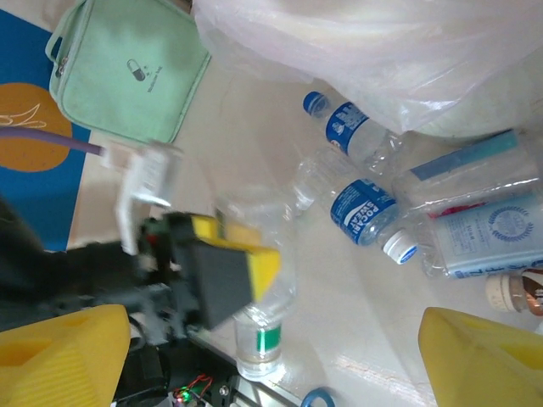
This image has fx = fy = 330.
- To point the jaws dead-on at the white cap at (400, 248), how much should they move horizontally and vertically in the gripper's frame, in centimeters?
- Right by 12.4cm and down by 11.2cm
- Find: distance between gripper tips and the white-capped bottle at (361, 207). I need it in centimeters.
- 26.3cm
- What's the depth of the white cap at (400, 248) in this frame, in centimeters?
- 32.3cm
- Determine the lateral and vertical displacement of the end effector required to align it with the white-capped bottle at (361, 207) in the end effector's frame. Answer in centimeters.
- Right by 8.9cm and down by 8.4cm
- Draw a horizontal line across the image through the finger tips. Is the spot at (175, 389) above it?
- No
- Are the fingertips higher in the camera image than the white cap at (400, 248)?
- No
